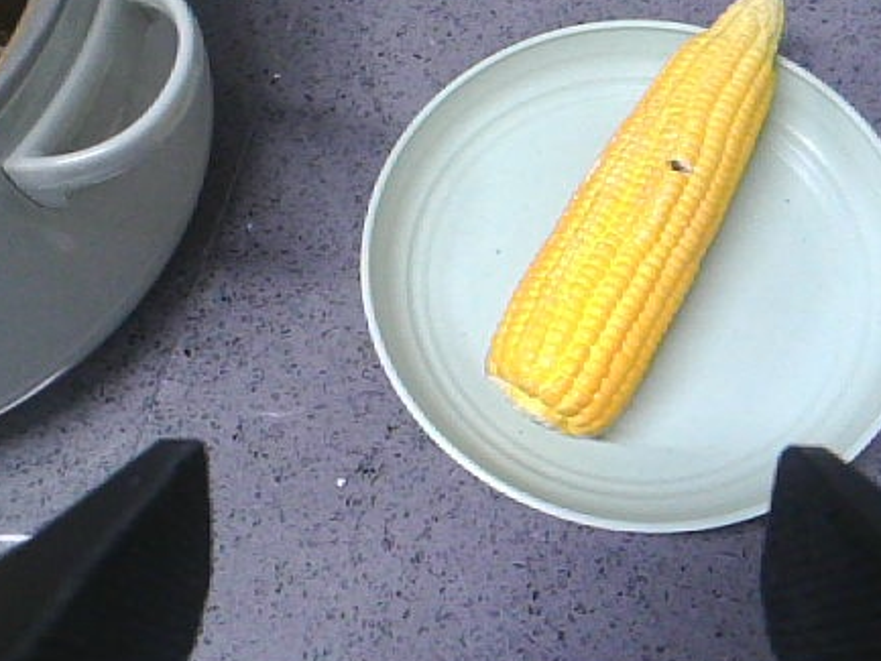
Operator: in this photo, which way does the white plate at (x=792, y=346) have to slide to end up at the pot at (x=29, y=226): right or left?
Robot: left
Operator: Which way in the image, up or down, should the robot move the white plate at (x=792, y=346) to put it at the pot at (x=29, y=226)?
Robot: up
